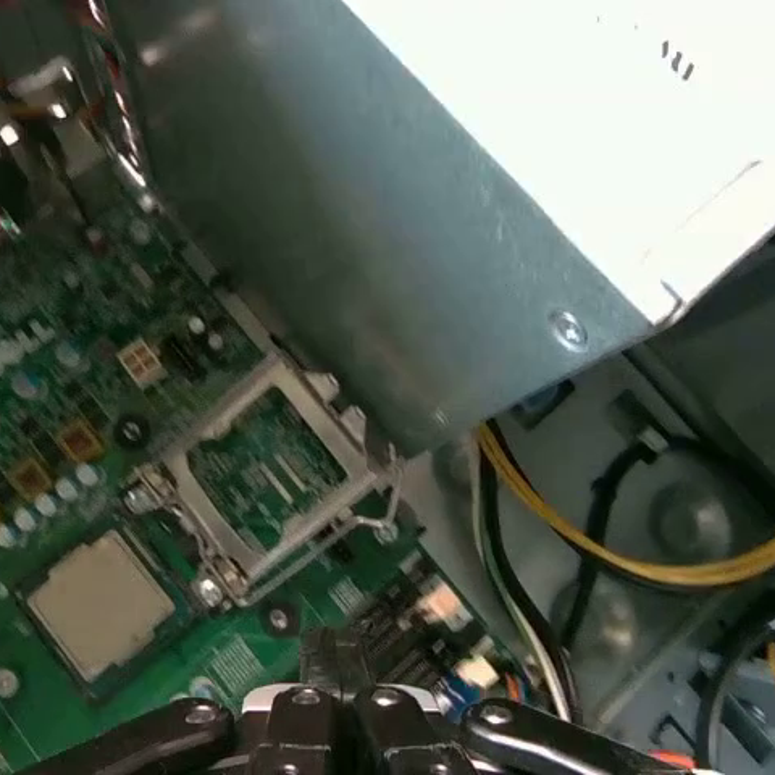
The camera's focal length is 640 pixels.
- After flipping this image so top swaps with bottom, is the cpu on the left or right?
- Left.
- Rotate the picture 90 degrees clockwise: which edge, bottom or top, is the cpu now closer to?
- Top.
